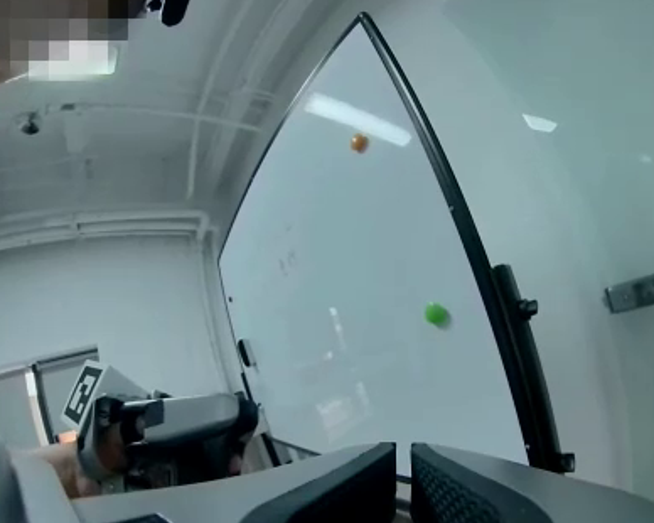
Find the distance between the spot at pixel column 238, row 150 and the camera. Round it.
It's roughly 287 centimeters from the lens.
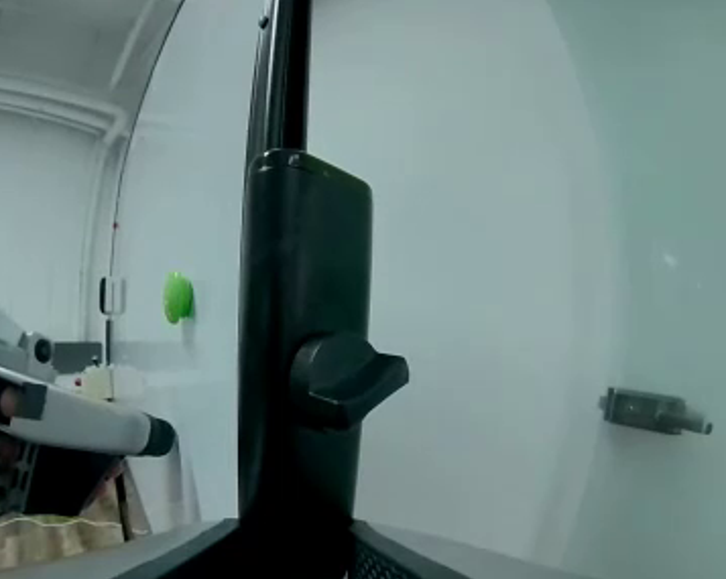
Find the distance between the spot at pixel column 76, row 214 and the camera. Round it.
It's roughly 187 centimeters from the lens.
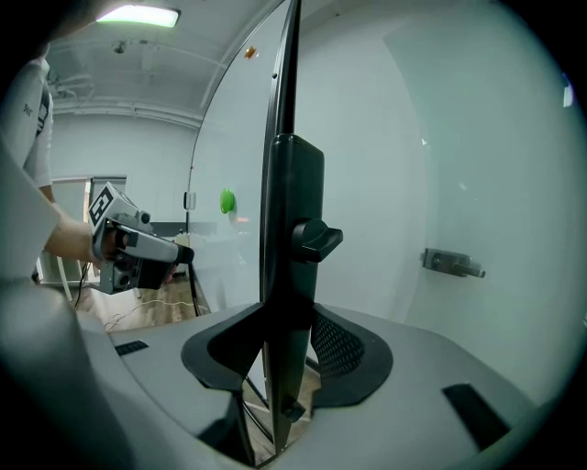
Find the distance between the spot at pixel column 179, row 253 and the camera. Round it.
It's roughly 16 centimeters from the lens.
